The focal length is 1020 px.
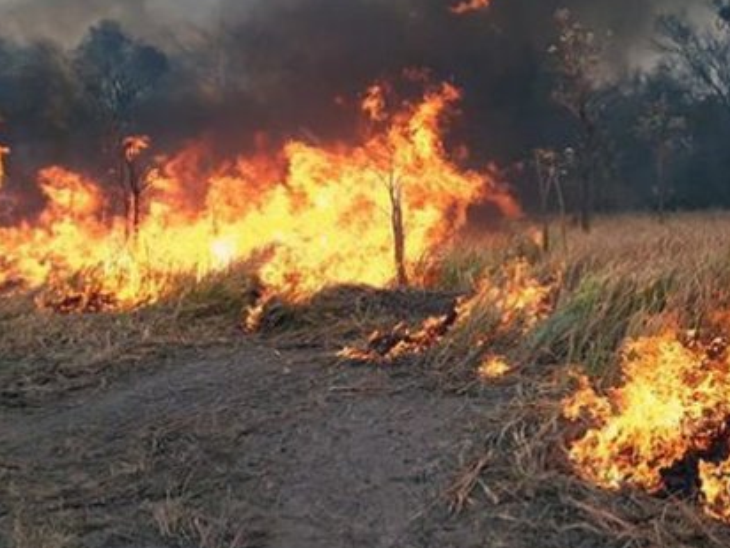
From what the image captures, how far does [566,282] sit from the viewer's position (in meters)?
7.30

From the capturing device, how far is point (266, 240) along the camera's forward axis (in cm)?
1349

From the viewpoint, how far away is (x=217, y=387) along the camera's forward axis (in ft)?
21.3

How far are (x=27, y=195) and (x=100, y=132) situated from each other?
104 inches

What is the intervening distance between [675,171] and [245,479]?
111 feet

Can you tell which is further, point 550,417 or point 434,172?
point 434,172

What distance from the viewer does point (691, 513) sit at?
13.3ft

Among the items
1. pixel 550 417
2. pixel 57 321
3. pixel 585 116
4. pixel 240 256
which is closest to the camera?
pixel 550 417

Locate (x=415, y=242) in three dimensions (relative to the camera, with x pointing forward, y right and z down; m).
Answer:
(12.81, 0.64, -0.40)

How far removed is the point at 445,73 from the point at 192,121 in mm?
6688

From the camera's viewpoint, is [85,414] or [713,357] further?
[85,414]

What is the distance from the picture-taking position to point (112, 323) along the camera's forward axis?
8981 mm

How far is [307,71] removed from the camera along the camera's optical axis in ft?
67.0

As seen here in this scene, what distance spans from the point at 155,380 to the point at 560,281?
292 centimetres

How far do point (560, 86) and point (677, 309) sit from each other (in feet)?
57.7

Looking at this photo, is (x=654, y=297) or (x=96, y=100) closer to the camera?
(x=654, y=297)

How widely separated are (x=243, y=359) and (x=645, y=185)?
30438mm

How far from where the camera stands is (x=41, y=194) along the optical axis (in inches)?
1039

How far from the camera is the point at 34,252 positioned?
15330 millimetres

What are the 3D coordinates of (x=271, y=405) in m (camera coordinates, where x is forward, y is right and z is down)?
(5.98, -0.54, 0.77)

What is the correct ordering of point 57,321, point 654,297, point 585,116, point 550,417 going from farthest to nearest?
1. point 585,116
2. point 57,321
3. point 654,297
4. point 550,417

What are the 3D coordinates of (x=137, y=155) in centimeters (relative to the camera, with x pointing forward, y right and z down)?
(2281, -503, -263)

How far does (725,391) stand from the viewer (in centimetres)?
491
